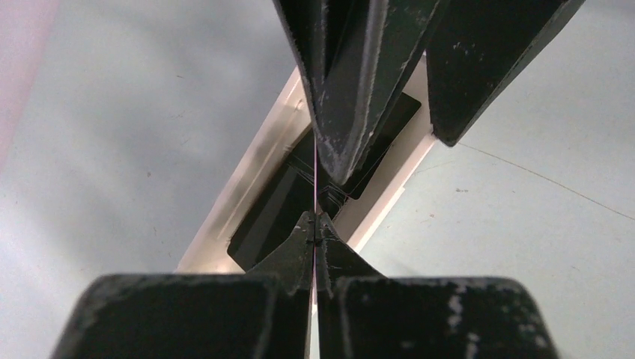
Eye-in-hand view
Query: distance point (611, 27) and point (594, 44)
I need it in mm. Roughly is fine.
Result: roughly 12 mm
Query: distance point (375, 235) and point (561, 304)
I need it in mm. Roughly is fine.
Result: roughly 122 mm
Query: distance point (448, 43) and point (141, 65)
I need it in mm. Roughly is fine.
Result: roughly 319 mm
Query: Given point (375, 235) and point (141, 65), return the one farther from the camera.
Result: point (141, 65)
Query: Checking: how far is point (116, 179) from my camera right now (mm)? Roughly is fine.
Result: roughly 345 mm
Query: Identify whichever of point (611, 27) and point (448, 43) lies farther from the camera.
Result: point (611, 27)
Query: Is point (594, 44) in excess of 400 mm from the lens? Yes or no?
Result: no
